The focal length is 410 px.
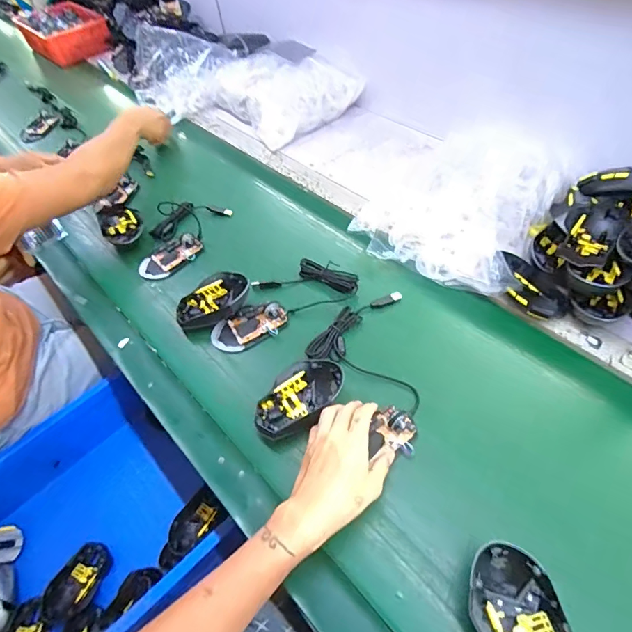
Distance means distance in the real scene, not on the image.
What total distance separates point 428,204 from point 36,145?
955mm

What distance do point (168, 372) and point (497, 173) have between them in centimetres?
60.6

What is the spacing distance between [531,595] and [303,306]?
0.420m

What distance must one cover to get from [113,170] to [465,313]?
2.126 feet

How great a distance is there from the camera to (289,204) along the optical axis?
0.762 meters

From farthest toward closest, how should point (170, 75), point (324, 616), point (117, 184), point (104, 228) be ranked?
1. point (170, 75)
2. point (117, 184)
3. point (104, 228)
4. point (324, 616)

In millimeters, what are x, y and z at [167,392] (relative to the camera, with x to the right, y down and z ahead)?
(-201, 104, 557)

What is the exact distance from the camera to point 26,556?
2.439 ft

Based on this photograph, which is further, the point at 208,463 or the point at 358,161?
the point at 358,161

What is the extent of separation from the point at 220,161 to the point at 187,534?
2.637 ft

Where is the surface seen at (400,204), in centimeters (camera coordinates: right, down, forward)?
(14.7, -19.5, 71.9)

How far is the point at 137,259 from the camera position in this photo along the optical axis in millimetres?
702

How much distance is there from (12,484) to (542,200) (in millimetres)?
1037

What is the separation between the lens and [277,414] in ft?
1.674

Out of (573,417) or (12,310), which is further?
(12,310)

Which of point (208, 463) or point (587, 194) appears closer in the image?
point (208, 463)

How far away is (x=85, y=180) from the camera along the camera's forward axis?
0.674 metres

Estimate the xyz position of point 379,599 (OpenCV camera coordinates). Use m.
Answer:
(0.062, 0.276, 0.402)

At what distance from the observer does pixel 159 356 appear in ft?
1.961

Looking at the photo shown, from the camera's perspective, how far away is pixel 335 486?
0.393 metres

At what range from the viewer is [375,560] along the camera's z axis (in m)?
0.419

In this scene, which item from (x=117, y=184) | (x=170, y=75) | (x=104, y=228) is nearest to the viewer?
(x=104, y=228)

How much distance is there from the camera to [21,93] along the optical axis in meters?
1.221
